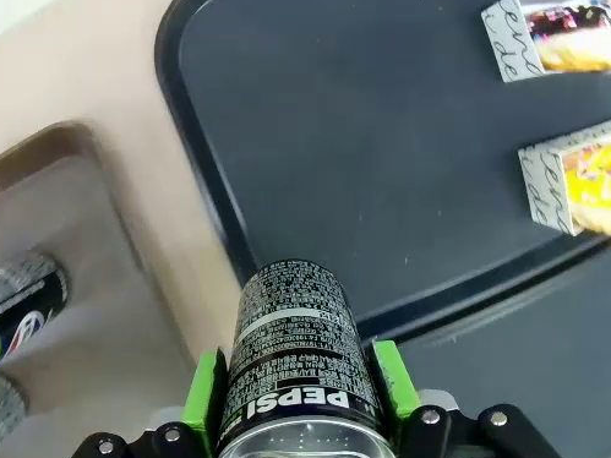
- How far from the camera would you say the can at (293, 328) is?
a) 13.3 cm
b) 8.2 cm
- a)
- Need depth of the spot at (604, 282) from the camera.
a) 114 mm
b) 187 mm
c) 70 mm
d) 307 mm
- d)
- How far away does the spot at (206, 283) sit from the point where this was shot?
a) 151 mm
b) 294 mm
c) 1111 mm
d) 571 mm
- b)
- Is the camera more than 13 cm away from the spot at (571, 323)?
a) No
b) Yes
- b)
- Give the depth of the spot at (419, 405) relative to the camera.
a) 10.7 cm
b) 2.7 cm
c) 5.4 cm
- a)
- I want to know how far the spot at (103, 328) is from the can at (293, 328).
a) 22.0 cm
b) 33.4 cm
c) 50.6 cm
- a)
